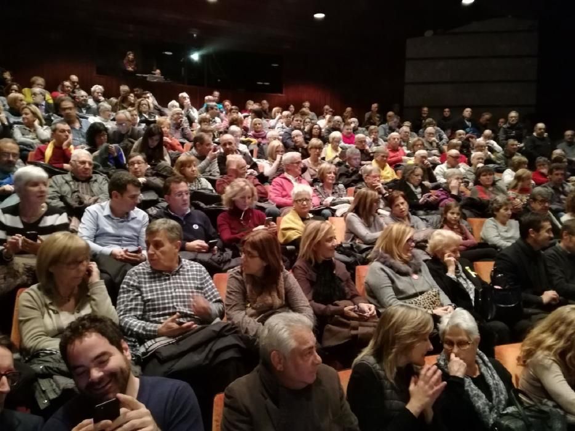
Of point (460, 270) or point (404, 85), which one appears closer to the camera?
point (460, 270)

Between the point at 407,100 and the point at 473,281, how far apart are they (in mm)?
8821

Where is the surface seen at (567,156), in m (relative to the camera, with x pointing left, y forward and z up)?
(-4.12, 7.88, 0.86)

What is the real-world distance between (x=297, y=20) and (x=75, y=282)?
972 cm

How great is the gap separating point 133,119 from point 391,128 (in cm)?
514

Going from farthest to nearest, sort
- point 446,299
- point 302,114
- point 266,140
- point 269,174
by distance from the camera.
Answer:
point 302,114, point 266,140, point 269,174, point 446,299

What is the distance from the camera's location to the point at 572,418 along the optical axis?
1.90m

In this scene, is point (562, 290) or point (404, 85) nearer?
point (562, 290)

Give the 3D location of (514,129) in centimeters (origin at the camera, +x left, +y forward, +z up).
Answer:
(-371, 878, 141)

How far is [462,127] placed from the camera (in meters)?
9.54

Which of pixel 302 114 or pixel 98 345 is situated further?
pixel 302 114

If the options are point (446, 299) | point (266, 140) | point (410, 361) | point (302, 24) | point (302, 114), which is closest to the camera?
point (410, 361)

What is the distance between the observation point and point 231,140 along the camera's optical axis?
4535 mm

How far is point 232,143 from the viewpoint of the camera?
4.55 m

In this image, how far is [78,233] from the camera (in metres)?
2.79

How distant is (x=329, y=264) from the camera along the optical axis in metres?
2.58

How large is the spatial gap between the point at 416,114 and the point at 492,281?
28.0 feet

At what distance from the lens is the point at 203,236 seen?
122 inches

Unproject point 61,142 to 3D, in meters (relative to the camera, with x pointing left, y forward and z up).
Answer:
(1.67, 3.98, 0.54)

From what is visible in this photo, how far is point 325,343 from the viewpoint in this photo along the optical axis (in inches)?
90.0

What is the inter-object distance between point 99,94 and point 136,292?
6545mm

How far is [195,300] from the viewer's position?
2131 mm

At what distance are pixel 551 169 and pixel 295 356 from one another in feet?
15.1
